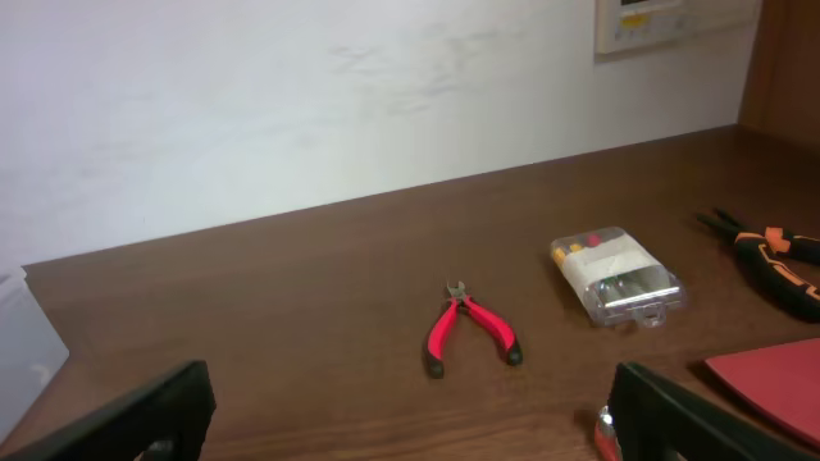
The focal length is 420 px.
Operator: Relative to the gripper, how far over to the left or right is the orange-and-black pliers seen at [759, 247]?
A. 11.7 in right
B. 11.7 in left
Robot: A. 11.7 in right
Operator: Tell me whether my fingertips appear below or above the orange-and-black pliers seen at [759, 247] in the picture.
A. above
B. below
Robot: B. below
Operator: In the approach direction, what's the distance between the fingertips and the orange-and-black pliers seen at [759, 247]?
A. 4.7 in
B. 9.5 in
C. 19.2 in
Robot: B. 9.5 in
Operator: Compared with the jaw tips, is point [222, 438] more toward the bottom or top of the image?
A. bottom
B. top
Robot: A. bottom
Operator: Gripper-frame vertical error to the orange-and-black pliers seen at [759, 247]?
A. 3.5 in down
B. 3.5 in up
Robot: A. 3.5 in down
